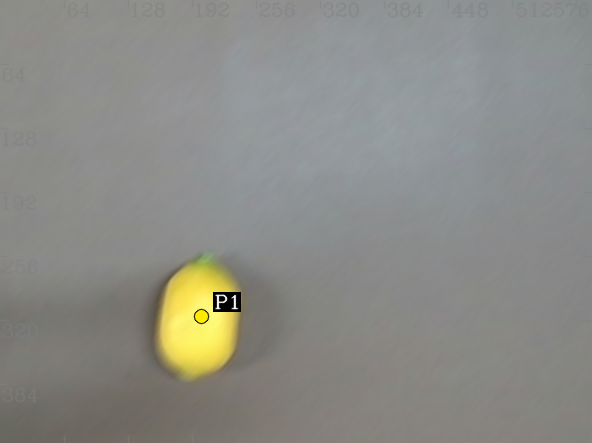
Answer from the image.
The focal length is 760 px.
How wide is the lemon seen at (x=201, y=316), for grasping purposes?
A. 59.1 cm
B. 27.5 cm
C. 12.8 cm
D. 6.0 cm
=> D. 6.0 cm
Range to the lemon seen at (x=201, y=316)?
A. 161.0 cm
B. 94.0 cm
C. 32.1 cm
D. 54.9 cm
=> D. 54.9 cm
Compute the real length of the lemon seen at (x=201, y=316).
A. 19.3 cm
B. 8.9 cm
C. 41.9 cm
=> B. 8.9 cm
